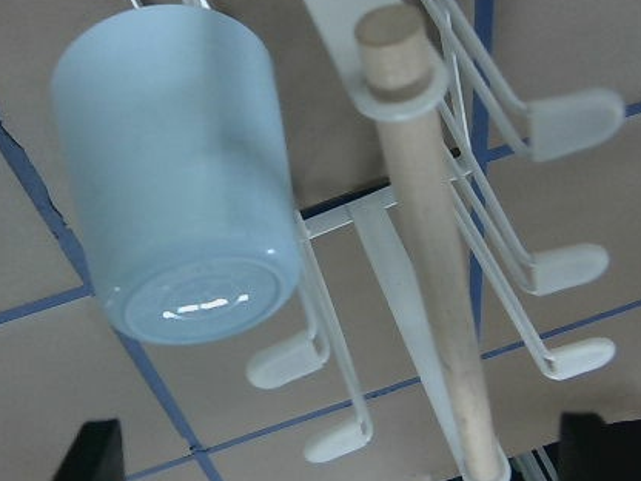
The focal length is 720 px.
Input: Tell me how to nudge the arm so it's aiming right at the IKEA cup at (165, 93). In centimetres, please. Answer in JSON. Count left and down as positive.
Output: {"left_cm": 4.3, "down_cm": -7.5}
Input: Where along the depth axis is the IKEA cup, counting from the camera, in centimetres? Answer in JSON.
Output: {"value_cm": 19.0}
